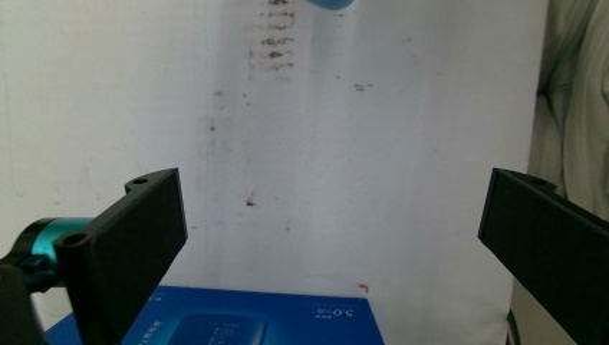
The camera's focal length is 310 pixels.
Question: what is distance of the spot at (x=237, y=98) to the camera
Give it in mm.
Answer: 280 millimeters.

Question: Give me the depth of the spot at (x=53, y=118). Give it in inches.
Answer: 11.0 inches.

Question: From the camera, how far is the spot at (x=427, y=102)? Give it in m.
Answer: 0.283 meters.

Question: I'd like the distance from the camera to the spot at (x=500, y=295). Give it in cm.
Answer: 30.5 centimeters.

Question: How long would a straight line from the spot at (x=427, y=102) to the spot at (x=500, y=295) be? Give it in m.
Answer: 0.203 meters.

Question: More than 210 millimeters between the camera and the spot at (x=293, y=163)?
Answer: Yes.

